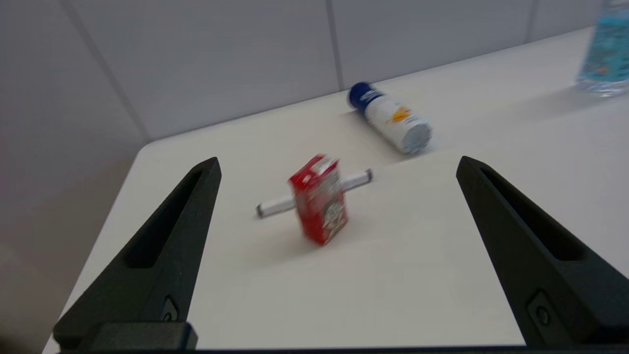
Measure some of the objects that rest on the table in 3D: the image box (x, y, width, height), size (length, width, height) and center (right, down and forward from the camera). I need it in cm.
- red box: [289, 154, 58, 91], [5.1, 2.5, 8.6], [0.8, 3.0, 32.4] cm

